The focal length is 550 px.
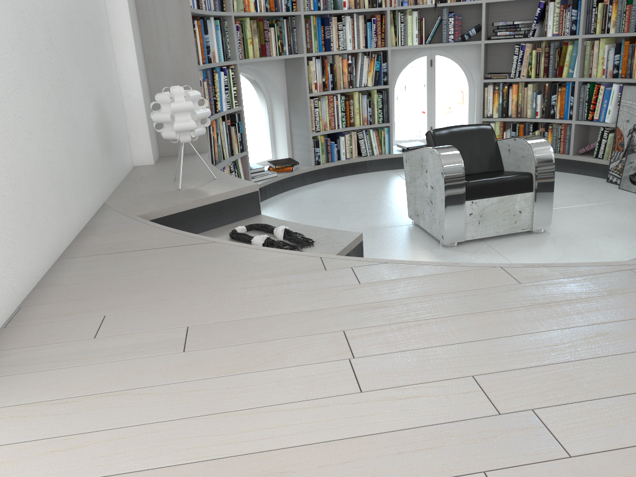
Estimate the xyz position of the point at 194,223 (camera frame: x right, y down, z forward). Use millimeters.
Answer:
(-614, 10, 2727)

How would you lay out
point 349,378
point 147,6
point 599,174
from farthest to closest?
point 599,174 > point 147,6 > point 349,378

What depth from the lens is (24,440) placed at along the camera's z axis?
1.08m

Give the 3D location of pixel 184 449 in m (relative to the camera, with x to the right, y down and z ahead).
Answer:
(-0.25, 0.42, 1.03)

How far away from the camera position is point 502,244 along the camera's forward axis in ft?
12.3

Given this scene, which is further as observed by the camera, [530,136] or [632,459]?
[530,136]

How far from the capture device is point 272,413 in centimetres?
111

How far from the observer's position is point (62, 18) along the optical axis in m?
2.42

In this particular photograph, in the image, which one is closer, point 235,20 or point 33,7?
point 33,7

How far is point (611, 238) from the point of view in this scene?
146 inches

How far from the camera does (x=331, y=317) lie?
147 centimetres

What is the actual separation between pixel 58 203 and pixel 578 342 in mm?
1846

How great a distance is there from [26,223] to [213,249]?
0.62 meters

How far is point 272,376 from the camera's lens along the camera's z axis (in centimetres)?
123

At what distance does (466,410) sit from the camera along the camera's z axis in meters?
1.08

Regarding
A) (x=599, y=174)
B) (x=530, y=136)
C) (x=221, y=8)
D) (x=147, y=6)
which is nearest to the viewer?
(x=147, y=6)

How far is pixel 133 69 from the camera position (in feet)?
11.3

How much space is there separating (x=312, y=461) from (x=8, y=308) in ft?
3.63

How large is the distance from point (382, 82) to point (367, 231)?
2.23m

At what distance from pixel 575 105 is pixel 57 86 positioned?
4.58m

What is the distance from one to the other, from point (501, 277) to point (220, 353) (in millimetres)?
851

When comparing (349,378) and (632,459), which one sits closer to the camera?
(632,459)

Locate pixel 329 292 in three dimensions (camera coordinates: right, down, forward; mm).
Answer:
(34, 208, 1617)
